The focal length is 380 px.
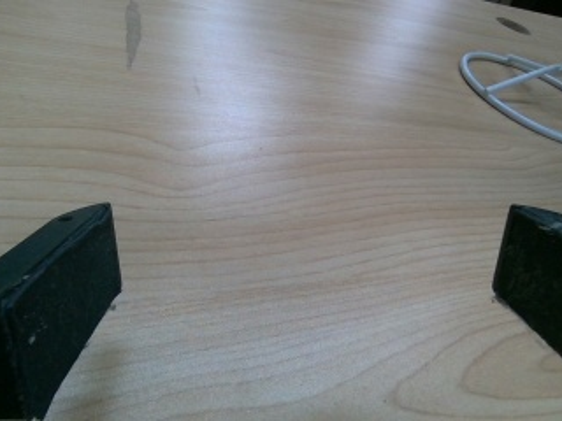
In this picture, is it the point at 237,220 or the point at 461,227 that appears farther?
the point at 461,227

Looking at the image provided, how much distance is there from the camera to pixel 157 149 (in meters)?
0.17

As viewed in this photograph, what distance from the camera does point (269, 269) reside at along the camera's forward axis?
5.52 inches

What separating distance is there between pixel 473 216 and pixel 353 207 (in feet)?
0.22

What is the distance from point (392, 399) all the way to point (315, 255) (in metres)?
0.06

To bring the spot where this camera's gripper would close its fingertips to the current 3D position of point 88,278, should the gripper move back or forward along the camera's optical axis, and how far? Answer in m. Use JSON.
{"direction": "back", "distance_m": 0.036}

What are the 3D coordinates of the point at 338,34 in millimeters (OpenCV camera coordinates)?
(46, -144, 312)

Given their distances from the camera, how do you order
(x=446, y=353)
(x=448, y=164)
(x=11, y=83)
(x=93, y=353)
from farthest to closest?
(x=448, y=164) > (x=11, y=83) > (x=446, y=353) > (x=93, y=353)

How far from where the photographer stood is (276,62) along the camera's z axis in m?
0.25

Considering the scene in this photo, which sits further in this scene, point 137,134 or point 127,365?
point 137,134

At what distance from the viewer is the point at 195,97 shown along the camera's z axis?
19.9 centimetres

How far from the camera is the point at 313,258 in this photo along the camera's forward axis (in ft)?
0.49

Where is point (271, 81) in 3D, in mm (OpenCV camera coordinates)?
(-6, -78, 231)

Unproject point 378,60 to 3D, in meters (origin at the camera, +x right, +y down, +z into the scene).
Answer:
(0.076, -0.117, 0.299)

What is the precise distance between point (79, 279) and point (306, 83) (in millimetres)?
201

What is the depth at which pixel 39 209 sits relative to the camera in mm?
129

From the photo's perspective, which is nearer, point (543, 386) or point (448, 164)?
point (543, 386)

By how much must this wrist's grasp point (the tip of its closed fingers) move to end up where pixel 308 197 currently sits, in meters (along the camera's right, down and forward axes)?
(0.006, -0.008, 0.060)

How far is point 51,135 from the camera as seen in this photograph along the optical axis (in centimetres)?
15.3

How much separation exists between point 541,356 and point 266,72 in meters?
0.20

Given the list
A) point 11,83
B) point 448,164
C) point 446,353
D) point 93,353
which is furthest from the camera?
point 448,164

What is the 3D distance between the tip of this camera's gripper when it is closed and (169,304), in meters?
0.05

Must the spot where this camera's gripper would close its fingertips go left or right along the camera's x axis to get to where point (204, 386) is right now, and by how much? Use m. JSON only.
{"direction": "left", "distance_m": 0.028}

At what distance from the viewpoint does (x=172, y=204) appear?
5.80 inches

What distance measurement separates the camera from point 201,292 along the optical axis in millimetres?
127

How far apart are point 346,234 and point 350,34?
0.734 ft

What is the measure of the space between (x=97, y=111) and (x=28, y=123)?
2.8cm
